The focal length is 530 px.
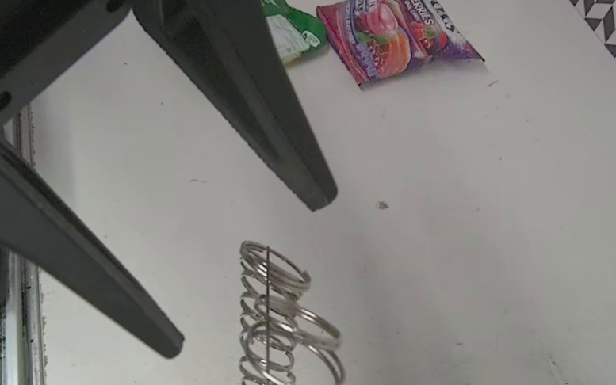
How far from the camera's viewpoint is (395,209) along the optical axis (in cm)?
53.4

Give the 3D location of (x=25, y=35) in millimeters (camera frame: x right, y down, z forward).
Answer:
(-68, -35, 124)

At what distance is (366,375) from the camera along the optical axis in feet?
1.406

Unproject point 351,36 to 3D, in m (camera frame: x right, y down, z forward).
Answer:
(0.046, -0.162, 0.638)

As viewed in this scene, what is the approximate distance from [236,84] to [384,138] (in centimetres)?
48.6

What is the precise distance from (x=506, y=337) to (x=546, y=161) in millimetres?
219

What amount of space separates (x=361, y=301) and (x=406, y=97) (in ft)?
0.850

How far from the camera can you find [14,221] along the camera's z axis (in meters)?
0.091

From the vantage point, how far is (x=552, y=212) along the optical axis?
573 millimetres

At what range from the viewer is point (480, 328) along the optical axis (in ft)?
1.563

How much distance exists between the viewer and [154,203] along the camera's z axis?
0.482m

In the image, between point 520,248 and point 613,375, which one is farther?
point 520,248

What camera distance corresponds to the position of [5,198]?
89 millimetres

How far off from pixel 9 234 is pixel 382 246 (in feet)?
1.421

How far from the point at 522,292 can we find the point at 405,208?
0.124 m

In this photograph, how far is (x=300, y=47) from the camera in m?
0.626

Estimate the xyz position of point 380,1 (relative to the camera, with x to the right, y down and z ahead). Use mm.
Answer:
(81, -206, 669)

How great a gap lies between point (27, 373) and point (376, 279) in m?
0.301

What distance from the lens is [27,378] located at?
1.214 feet
